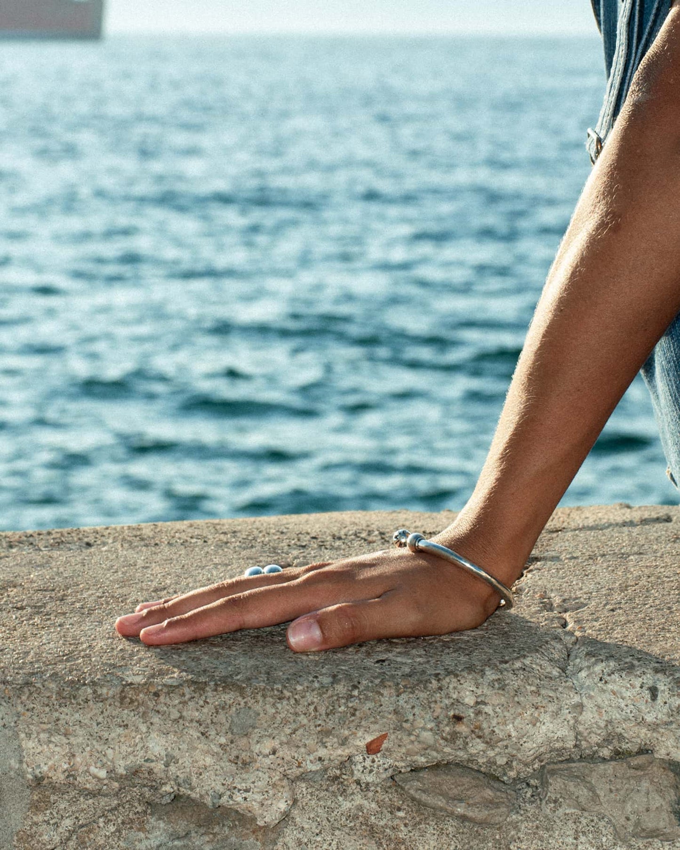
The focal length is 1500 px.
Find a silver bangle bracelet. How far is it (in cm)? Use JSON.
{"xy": [452, 558], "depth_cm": 64.8}
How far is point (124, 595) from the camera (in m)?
0.719
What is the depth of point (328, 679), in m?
0.625
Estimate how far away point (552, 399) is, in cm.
63.3
